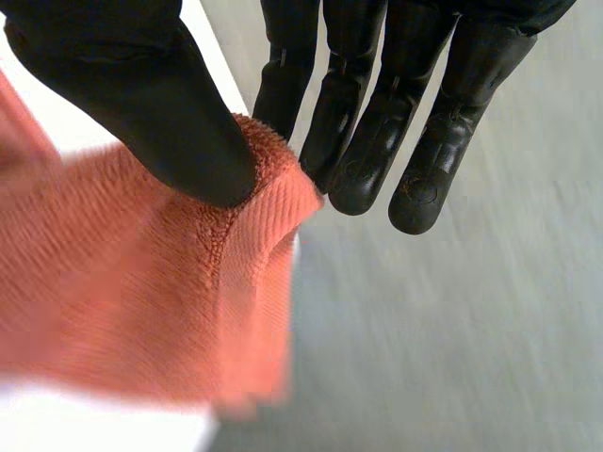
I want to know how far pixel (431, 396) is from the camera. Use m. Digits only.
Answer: 0.749
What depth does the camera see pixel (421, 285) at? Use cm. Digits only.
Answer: 64.1
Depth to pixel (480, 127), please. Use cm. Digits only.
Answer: 51.4
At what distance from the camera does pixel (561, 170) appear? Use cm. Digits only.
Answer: 51.5
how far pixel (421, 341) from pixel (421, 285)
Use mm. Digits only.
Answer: 127
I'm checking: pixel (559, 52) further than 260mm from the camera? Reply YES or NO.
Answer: YES
